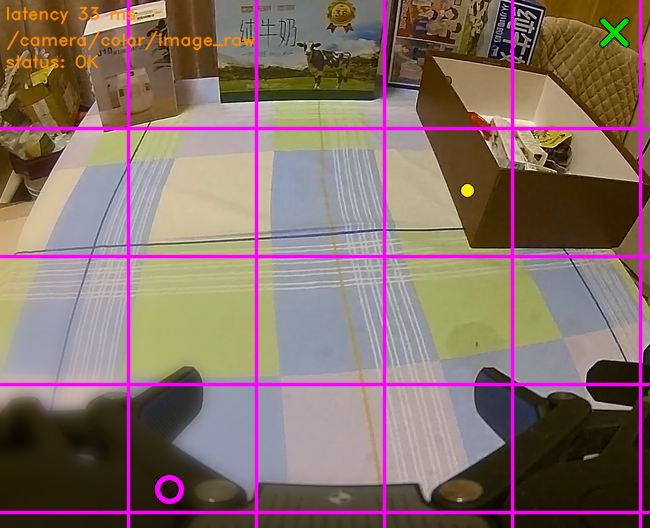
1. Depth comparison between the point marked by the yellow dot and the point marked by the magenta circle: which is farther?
The point marked by the yellow dot
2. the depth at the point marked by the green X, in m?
~0.713 m
